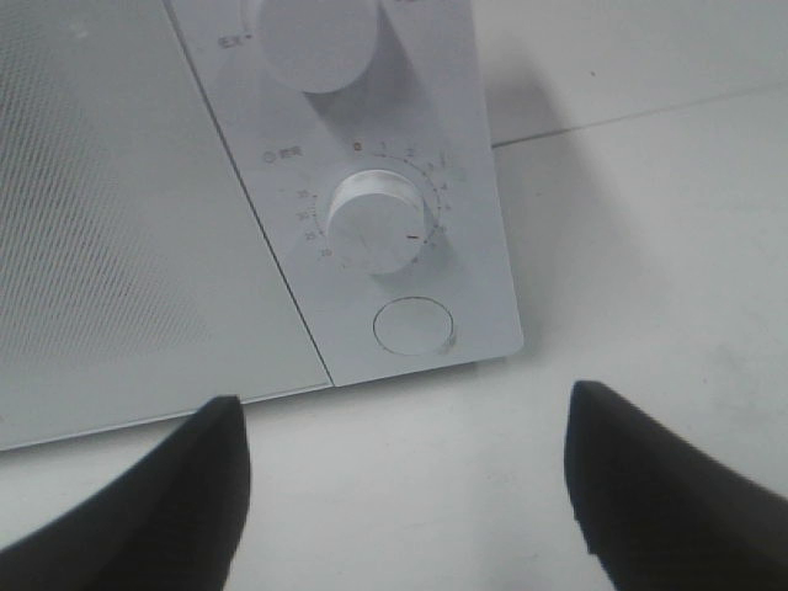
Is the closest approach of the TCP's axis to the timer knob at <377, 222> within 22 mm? Yes.
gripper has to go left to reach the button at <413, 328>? No.
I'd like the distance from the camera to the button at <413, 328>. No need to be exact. About 274 mm.
